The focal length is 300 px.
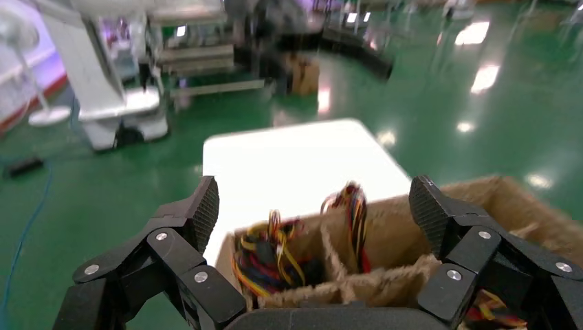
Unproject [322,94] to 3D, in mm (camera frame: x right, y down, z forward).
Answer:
(296, -774, 3144)

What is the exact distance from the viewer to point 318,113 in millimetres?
2812

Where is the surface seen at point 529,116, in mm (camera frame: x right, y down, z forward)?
(2101, -463, 2652)

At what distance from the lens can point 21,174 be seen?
7.060 ft

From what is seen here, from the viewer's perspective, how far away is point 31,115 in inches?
114.93

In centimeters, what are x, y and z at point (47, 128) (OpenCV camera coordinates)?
(-225.7, -36.7, 271.5)

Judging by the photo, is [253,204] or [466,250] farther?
[253,204]

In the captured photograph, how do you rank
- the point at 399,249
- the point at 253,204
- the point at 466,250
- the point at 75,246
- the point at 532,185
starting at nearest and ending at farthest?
the point at 466,250 < the point at 399,249 < the point at 253,204 < the point at 75,246 < the point at 532,185

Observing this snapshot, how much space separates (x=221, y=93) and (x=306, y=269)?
311.1cm

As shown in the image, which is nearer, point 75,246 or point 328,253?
point 328,253

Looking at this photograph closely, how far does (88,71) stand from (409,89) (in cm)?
287.8

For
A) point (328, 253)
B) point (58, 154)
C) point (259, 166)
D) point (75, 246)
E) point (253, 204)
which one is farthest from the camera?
point (58, 154)

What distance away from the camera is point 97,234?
5.521 feet

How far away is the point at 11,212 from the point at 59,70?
269.1cm

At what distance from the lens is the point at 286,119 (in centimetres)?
273.1

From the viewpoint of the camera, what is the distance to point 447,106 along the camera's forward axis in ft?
9.392

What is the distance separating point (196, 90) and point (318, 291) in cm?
326.9

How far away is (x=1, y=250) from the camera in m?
1.607

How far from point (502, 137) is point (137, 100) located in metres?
2.942

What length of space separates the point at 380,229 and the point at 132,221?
5.690ft

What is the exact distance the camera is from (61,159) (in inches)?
90.65

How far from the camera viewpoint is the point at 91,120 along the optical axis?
7.334 feet

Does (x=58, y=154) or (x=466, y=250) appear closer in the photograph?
(x=466, y=250)
